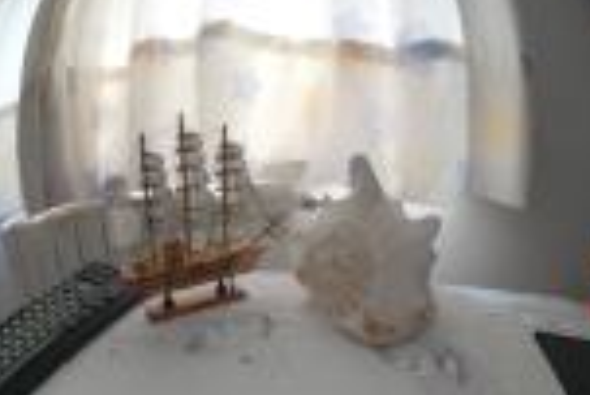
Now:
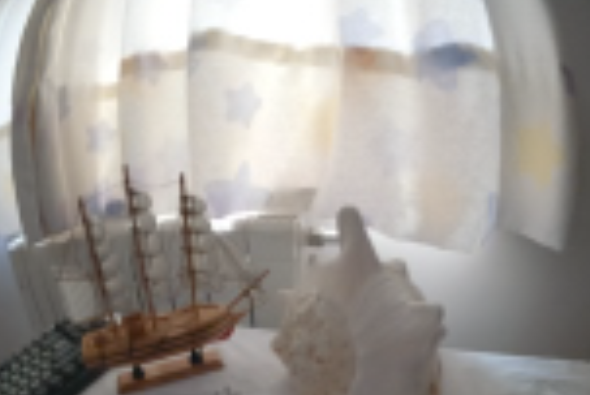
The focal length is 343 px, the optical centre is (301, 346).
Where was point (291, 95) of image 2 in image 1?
[287, 81]
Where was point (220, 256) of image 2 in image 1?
[249, 196]
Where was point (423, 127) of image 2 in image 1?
[404, 106]
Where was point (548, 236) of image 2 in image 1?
[511, 196]
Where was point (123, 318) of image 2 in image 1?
[163, 246]
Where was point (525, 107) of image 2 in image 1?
[488, 91]
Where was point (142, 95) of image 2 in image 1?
[153, 76]
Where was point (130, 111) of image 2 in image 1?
[141, 90]
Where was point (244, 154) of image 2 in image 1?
[246, 129]
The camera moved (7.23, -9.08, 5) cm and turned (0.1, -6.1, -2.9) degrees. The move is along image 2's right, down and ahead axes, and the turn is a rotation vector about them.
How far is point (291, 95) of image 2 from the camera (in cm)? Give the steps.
Same point in image 1: (287, 81)
Lens distortion: too large to triangulate
Estimated depth: about 47.4 cm
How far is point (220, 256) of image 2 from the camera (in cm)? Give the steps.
Same point in image 1: (249, 196)
Lens distortion: too large to triangulate
Estimated depth: about 34.0 cm
